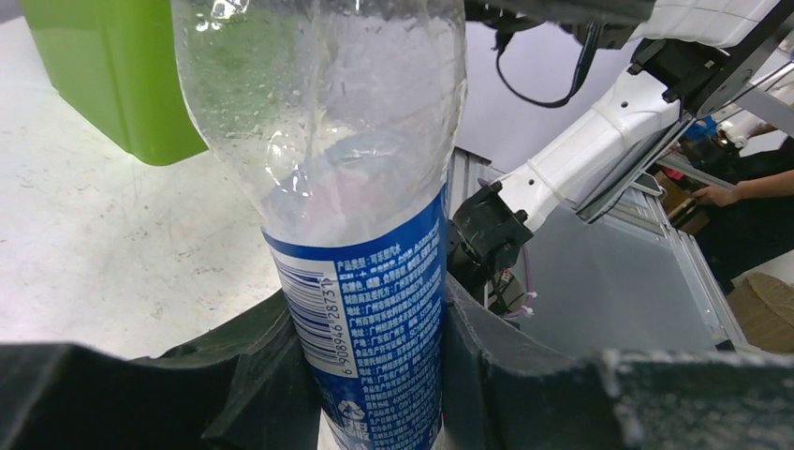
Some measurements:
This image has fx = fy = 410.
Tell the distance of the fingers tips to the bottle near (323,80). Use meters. 0.089 meters
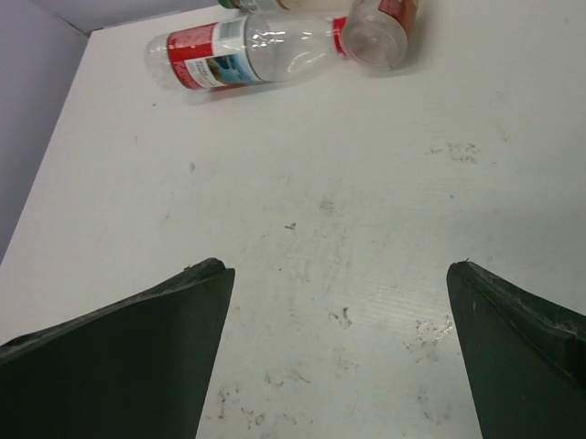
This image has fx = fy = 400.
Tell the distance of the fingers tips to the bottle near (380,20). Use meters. 0.243 meters
